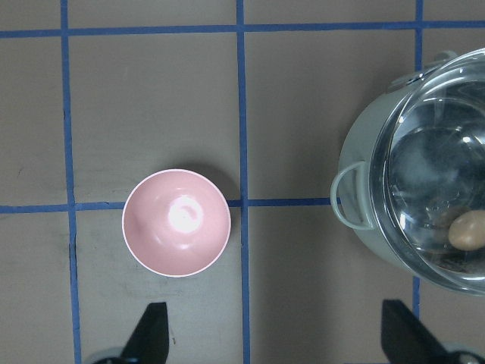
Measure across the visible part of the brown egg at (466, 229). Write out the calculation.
Physical span ≈ 4.6 cm
Edge pixels: (466, 212), (466, 250)
Span in pixels = 250 − 212 = 38 px
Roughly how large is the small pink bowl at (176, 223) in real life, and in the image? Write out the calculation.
Physical span ≈ 13.5 cm
Edge pixels: (122, 222), (230, 222)
Span in pixels = 230 − 122 = 108 px
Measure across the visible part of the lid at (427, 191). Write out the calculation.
Physical span ≈ 20.1 cm
Edge pixels: (427, 76), (427, 277)
Span in pixels = 277 − 76 = 201 px
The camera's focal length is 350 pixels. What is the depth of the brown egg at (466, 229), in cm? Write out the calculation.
Depth = focal length × physical span / span in pixels = 350 × 4.6 / 38 = 42.4 cm
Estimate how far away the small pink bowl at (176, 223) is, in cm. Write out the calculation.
Depth = focal length × physical span / span in pixels = 350 × 13.5 / 108 = 43.8 cm
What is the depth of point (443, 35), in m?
0.477
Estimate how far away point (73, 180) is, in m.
0.488
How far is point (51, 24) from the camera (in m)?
0.478
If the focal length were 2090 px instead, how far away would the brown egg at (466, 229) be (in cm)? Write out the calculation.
Depth = focal length × physical span / span in pixels = 2090 × 4.6 / 38 = 253.0 cm
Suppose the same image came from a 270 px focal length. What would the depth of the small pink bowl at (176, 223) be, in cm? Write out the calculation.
Depth = focal length × physical span / span in pixels = 270 × 13.5 / 108 = 33.8 cm
